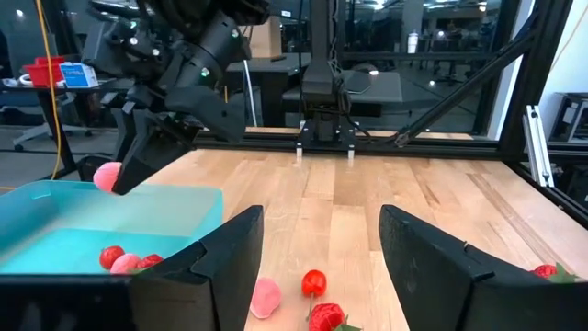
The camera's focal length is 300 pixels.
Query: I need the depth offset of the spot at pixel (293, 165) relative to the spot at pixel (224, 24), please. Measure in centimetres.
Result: ~28 centimetres
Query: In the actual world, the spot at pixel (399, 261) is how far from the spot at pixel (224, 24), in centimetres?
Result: ~29 centimetres
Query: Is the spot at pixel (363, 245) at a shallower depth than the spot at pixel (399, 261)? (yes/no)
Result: no
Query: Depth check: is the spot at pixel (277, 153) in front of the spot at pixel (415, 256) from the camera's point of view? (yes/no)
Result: no
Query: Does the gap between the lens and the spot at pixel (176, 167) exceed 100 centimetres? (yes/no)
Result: no
